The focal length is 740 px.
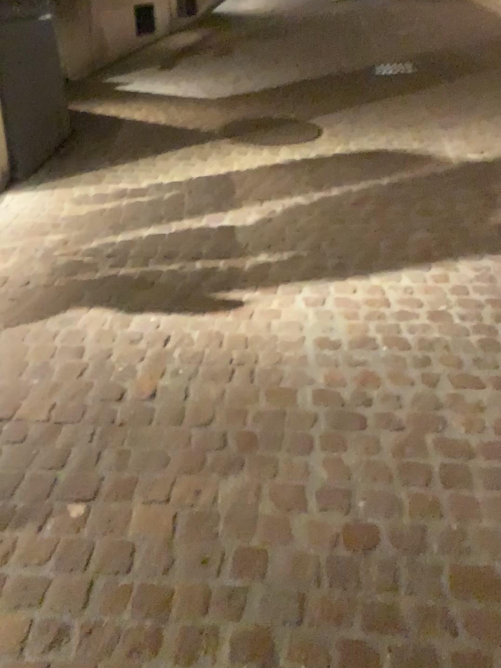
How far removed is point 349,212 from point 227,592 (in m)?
2.38

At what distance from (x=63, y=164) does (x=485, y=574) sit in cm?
350

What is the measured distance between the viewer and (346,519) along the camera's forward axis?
1.87 m

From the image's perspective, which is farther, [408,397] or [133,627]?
[408,397]

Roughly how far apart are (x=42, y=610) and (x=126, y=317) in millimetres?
1298

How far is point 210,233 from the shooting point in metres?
3.46

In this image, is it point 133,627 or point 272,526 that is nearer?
point 133,627

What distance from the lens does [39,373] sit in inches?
95.8

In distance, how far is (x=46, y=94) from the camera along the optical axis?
4439 mm

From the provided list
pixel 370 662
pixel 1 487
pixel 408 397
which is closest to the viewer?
pixel 370 662

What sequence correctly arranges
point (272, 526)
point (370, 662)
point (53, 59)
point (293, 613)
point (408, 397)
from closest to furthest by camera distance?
1. point (370, 662)
2. point (293, 613)
3. point (272, 526)
4. point (408, 397)
5. point (53, 59)

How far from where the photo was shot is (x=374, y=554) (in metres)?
1.77

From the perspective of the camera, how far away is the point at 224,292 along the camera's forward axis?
293 centimetres

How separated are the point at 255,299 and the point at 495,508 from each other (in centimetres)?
128

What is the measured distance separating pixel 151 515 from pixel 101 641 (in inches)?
14.4

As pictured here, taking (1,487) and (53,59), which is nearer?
(1,487)

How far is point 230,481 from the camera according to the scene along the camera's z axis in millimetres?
1985

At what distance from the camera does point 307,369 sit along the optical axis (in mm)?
2456

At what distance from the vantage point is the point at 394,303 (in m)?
2.84

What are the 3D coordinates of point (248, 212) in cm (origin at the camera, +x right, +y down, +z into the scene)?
(-1, -60, 368)

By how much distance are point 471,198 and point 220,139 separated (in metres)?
1.74

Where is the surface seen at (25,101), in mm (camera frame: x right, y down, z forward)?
(-1304, -1347, 4209)

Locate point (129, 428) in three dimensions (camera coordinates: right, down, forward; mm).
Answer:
(-352, 276, 2183)
